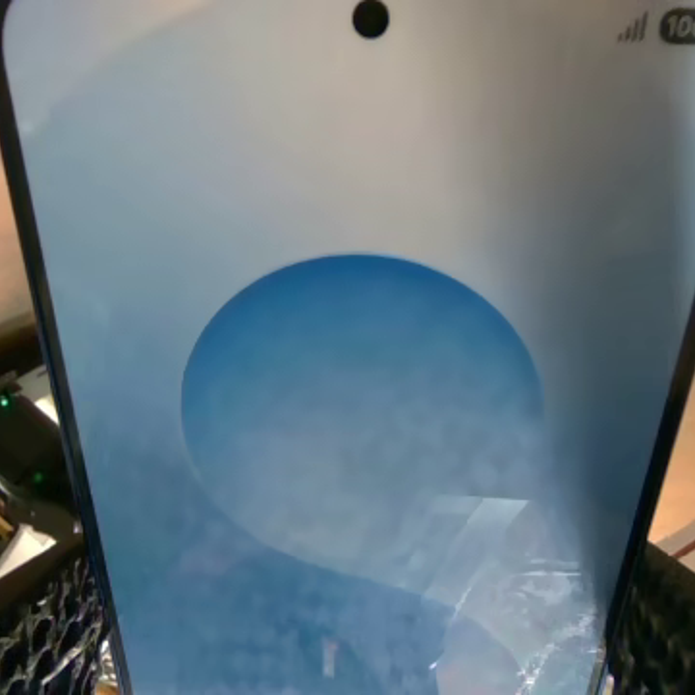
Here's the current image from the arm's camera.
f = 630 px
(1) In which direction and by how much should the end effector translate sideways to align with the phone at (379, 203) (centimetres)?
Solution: 0.3 cm right
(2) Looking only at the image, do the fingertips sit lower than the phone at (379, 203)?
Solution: yes
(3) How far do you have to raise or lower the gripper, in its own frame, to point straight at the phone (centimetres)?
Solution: 5.6 cm up
